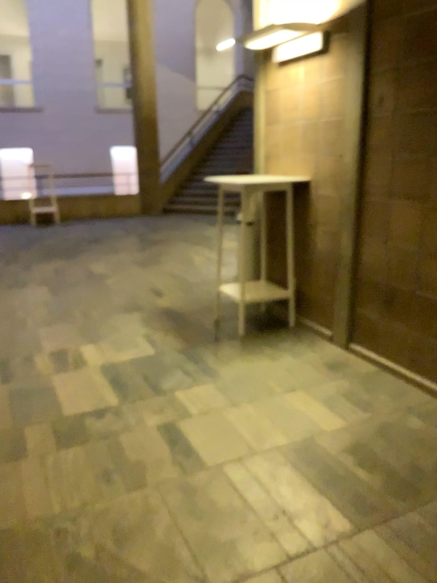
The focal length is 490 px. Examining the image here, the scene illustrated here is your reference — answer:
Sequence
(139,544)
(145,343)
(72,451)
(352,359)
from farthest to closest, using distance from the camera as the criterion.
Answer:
(145,343) > (352,359) > (72,451) > (139,544)

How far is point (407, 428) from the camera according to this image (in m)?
2.50

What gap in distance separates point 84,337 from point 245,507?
2.20 metres

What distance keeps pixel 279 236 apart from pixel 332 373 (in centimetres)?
144

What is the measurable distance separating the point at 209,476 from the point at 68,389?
118 cm

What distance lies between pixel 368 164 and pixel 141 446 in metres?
2.18

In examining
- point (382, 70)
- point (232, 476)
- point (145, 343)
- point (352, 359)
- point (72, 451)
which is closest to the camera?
point (232, 476)

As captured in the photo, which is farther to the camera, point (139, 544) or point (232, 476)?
point (232, 476)

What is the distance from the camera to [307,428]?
99.3 inches

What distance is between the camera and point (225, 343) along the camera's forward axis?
11.9 feet

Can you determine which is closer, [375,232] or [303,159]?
[375,232]

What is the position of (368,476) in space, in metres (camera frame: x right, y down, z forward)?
(0.66, 0.83, 2.14)

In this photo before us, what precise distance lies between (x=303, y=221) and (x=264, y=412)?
5.89ft

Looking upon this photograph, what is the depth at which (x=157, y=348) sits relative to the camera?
3547mm

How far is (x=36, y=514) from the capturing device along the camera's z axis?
1.94m

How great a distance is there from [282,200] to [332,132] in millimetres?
803

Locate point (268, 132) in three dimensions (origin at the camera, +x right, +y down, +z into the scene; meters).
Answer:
(0.42, -1.27, 4.12)

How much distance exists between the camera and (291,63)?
3.81 m

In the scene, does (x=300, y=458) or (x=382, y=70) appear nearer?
(x=300, y=458)

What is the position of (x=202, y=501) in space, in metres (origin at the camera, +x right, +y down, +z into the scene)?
(-0.06, 0.87, 2.00)

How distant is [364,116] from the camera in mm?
3121

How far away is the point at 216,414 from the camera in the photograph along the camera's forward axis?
2668mm

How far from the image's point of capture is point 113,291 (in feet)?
16.1
